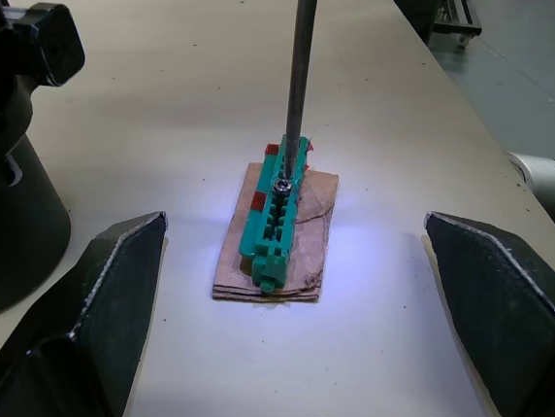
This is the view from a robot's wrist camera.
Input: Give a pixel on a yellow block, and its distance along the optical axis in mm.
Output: No yellow block in this image
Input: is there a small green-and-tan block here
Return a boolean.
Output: True
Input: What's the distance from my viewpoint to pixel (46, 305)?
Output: 61 mm
